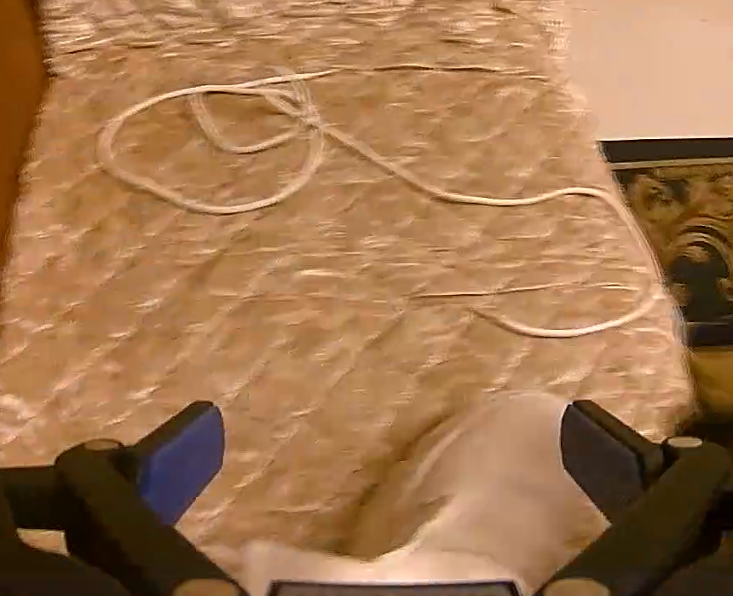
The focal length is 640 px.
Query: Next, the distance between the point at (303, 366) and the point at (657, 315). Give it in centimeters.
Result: 28.2 cm
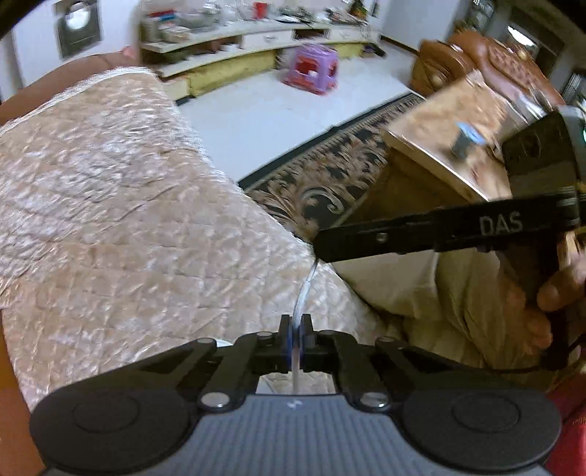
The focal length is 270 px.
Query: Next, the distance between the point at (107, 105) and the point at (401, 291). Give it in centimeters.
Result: 58.0 cm
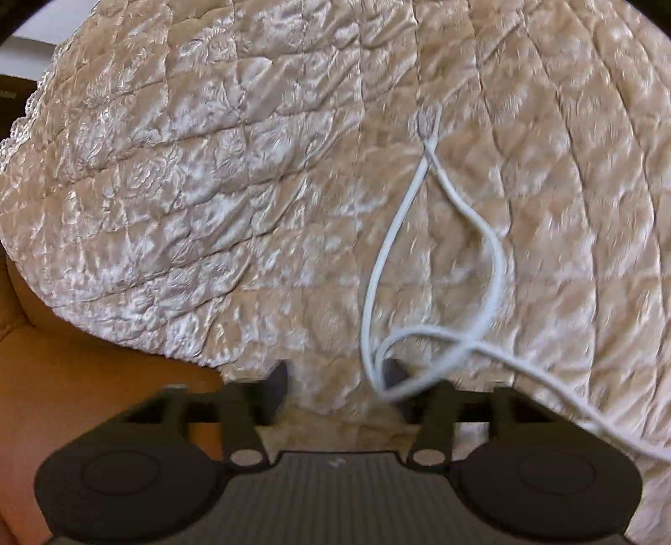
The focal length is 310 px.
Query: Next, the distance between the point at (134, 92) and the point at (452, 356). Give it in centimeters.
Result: 21.4 cm
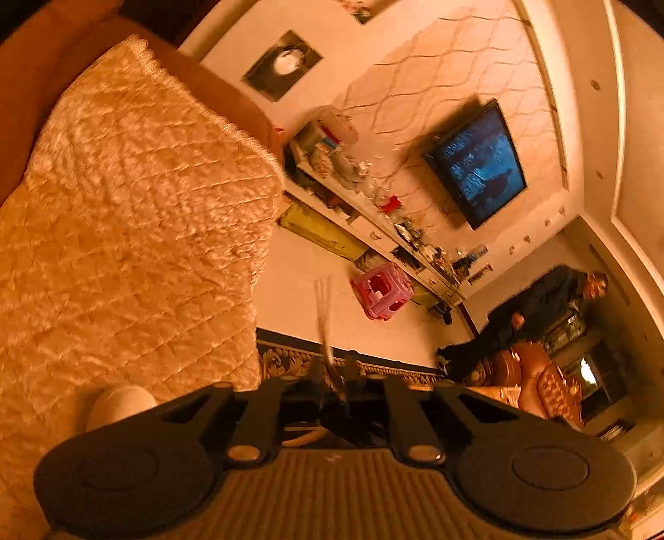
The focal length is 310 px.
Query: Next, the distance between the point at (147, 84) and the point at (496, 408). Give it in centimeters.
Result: 61.6 cm
